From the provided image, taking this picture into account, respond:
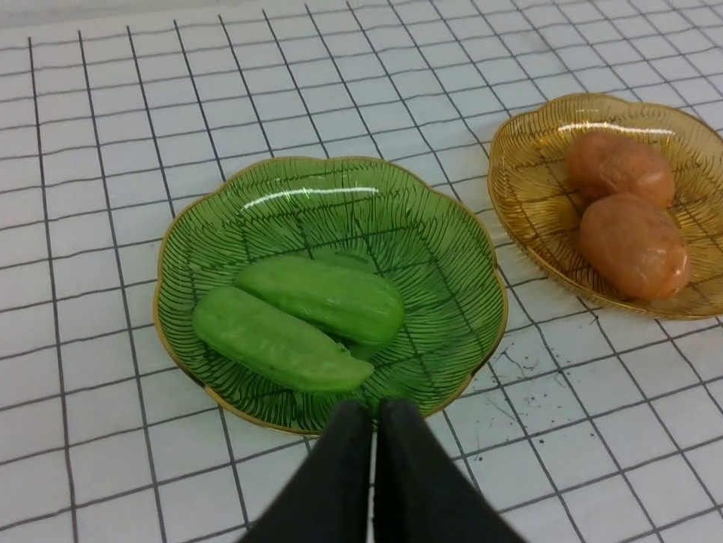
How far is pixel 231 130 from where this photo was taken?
625mm

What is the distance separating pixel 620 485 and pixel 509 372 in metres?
0.10

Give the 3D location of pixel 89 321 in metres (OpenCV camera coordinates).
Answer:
(-0.194, 0.036, 0.487)

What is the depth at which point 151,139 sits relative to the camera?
1.999ft

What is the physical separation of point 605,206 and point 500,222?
3.53 inches

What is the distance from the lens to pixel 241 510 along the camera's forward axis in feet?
1.35

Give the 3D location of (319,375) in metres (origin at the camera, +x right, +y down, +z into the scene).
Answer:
(-0.026, 0.066, 0.429)

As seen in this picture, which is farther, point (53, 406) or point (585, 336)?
point (585, 336)

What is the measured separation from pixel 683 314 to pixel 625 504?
151 millimetres

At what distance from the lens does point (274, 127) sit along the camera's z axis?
0.63m

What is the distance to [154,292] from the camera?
508 mm

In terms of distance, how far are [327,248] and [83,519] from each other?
258 mm

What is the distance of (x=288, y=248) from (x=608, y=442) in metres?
0.27

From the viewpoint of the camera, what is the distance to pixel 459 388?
43.1 centimetres

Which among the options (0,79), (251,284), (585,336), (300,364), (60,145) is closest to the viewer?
(300,364)

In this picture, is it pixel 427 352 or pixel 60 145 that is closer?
pixel 427 352

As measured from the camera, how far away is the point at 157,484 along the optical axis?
0.42 meters

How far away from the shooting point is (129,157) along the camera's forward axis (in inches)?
23.32

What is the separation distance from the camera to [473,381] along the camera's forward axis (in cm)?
48.1

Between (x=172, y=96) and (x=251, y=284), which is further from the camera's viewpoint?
(x=172, y=96)

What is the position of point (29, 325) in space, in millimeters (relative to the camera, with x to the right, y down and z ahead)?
(-233, 38, 481)

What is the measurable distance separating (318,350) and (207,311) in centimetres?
7.9

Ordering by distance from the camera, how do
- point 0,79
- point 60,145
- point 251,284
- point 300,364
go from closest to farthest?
point 300,364
point 251,284
point 60,145
point 0,79
